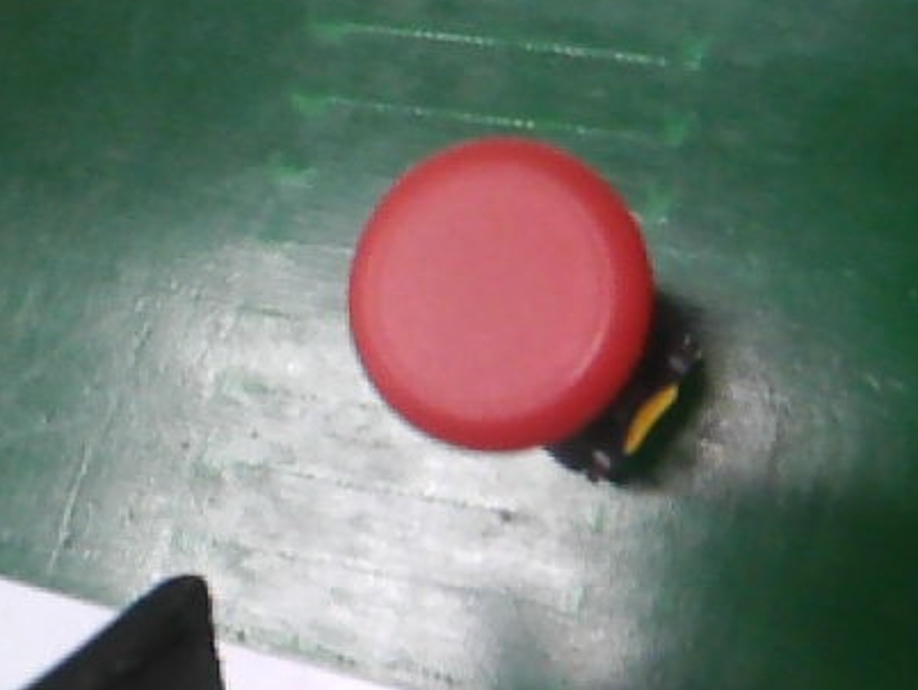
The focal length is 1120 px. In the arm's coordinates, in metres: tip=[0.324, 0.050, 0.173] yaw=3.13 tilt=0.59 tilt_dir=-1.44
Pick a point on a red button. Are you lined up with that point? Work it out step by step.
Red button: at (498, 275)
Where the gripper would land: (641, 628)
Gap right in the picture ≈ -0.013 m
Gap up in the picture ≈ 0.045 m
Picture right, in the arm's axes = (cos(yaw), sin(yaw)) = (cos(3.13), sin(3.13)) = (-1.000, 0.012)
Picture up, in the arm's axes = (-sin(yaw), cos(yaw)) = (-0.012, -1.000)
Move = gap right × picture right + gap up × picture up = -0.013 × (-1.000, 0.012) + 0.045 × (-0.012, -1.000) = (0.012, -0.045) m
New position = tip + move = (0.324, 0.050) + (0.012, -0.045) = (0.336, 0.005) m
Length of the move = √(0.012² + (-0.045)²) = 0.047 m
Lined up (within 0.02 m)? 0.047 ≥ 0.02, so no
